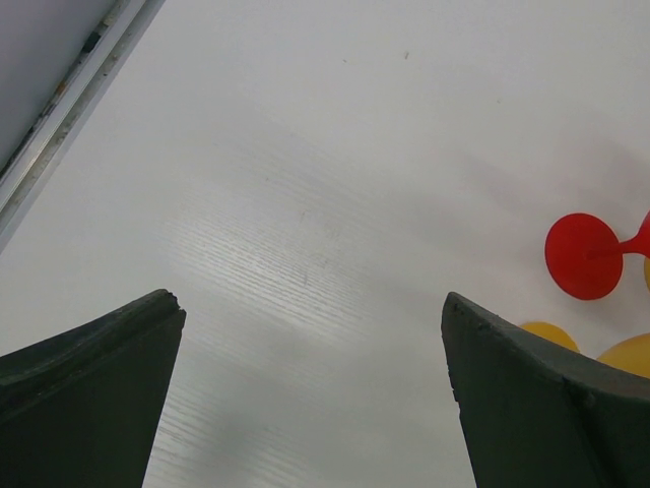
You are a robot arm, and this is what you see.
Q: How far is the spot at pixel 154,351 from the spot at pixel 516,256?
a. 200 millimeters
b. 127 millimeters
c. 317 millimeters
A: c. 317 millimeters
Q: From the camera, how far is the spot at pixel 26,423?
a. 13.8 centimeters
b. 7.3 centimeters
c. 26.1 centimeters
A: b. 7.3 centimeters
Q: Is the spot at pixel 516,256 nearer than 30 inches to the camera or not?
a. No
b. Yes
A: b. Yes
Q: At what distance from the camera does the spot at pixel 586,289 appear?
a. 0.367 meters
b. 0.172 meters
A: a. 0.367 meters
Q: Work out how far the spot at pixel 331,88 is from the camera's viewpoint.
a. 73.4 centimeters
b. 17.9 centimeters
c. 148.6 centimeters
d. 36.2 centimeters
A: d. 36.2 centimeters
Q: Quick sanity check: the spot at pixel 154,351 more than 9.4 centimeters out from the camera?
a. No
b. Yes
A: b. Yes
